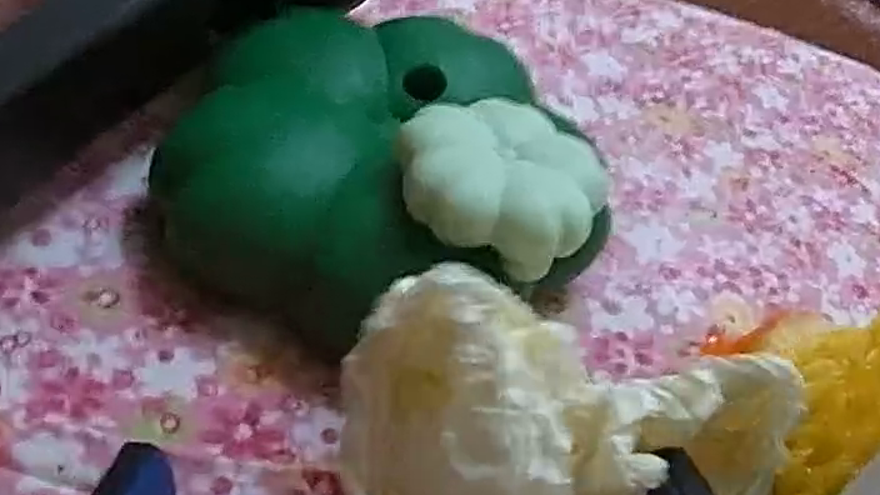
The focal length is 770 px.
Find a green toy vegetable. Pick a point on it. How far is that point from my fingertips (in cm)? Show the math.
Where the fingertips would meet: pixel (409, 454), depth: about 13.1 cm
Green toy vegetable: pixel (284, 186), depth: about 13.3 cm
Ahead = object depth - fingertip depth = 13.3 - 13.1 = 0.2 cm
Right of the fingertips: about -2.2 cm
Down from the fingertips: about -4.6 cm
Distance = sqrt(ahead^2 + right^2 + down^2) = sqrt(0.2^2 + (-2.2)^2 + (-4.6)^2) = 5.1 cm
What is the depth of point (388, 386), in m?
0.10
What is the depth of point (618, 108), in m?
0.21
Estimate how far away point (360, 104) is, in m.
0.15
